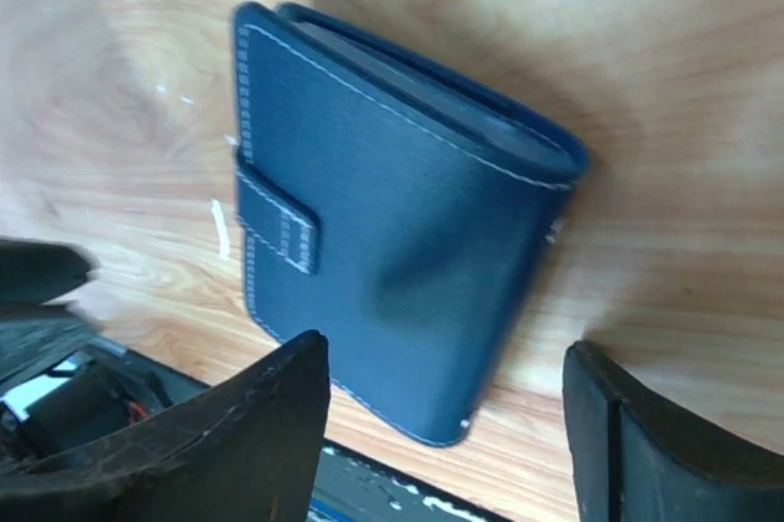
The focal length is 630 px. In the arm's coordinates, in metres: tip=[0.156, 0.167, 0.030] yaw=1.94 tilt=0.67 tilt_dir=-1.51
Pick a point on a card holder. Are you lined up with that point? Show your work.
Card holder: pixel (405, 174)
Going straight down, the gripper lands at: (445, 346)
Gap right in the picture ≈ -0.004 m
Gap up in the picture ≈ 0.047 m
Picture right, in the arm's axes = (cos(yaw), sin(yaw)) = (cos(1.94), sin(1.94)) = (-0.361, 0.933)
Picture up, in the arm's axes = (-sin(yaw), cos(yaw)) = (-0.933, -0.361)
Move = gap right × picture right + gap up × picture up = -0.004 × (-0.361, 0.933) + 0.047 × (-0.933, -0.361) = (-0.042, -0.021) m
Target = tip + move = (0.156, 0.167) + (-0.042, -0.021) = (0.114, 0.146) m
Length of the move = √((-0.042)² + (-0.021)²) = 0.047 m
Lined up (within 0.02 m)? 0.047 ≥ 0.02, so no
